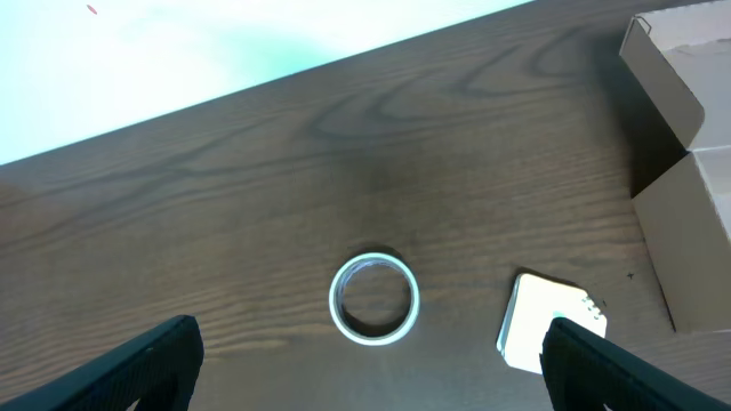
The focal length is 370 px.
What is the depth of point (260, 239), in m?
0.442
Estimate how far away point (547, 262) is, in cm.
37.5
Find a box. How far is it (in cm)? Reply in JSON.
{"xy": [676, 46], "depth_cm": 35.8}
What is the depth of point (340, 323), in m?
0.365
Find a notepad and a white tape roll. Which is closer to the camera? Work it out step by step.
Notepad: at (544, 300), depth ~ 34.6 cm
White tape roll: at (371, 258), depth ~ 38.7 cm
Compare the depths: 34.6 < 38.7
Closer: notepad
